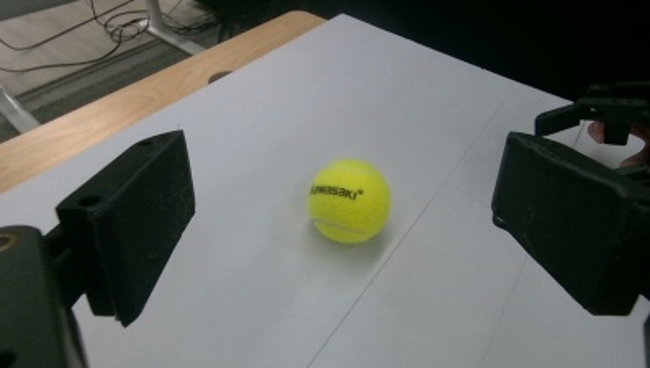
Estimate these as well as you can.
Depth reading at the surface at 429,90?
around 47.0 cm
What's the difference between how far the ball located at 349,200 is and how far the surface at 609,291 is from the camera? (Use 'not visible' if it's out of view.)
around 19.1 cm
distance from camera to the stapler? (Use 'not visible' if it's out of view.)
not visible
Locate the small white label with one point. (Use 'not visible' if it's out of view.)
not visible
